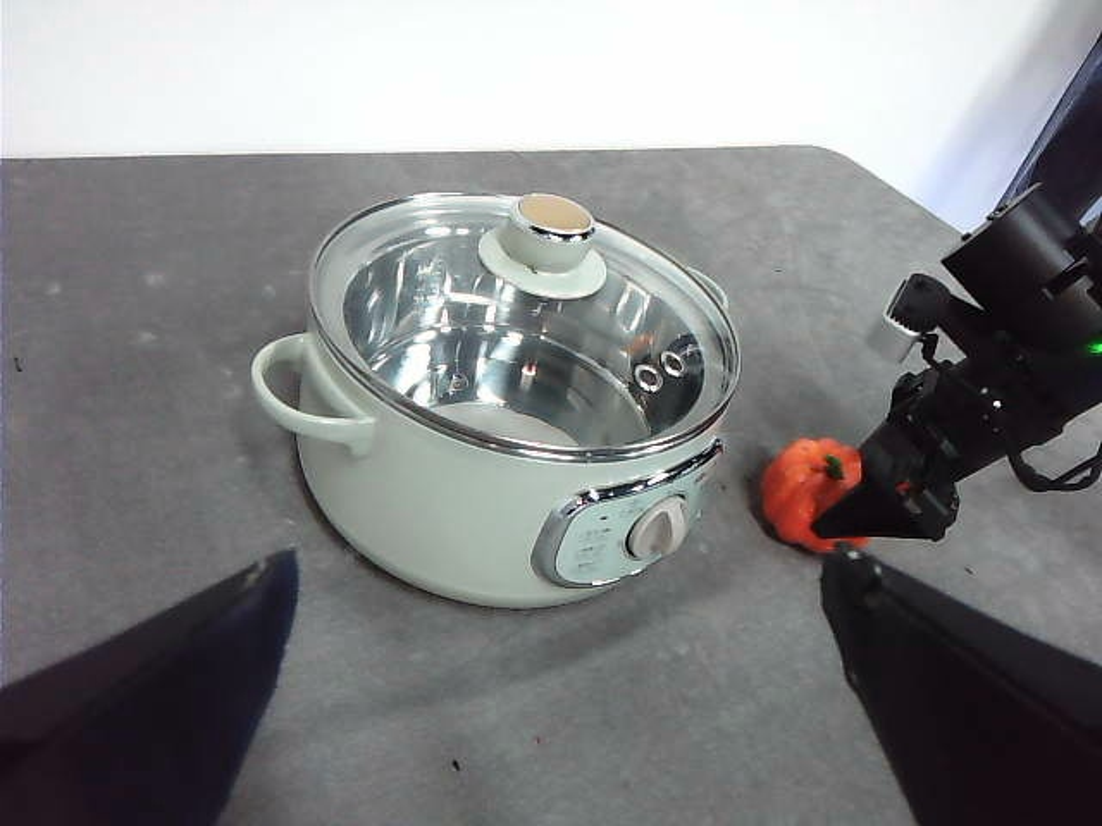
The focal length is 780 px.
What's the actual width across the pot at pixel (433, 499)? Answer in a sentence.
From the image, the width of the pot at pixel (433, 499) is estimated at 23.4 centimetres.
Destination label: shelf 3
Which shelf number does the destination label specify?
Shelf 3.
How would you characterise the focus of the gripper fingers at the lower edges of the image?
Blurred and out of focus.
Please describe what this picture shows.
A pale green electric pot with a glass lid stands on a grey surface, while a black robotic gripper is beside a small orange-red, pumpkin-like object to its right.
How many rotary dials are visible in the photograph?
There is one rotary dial visible.
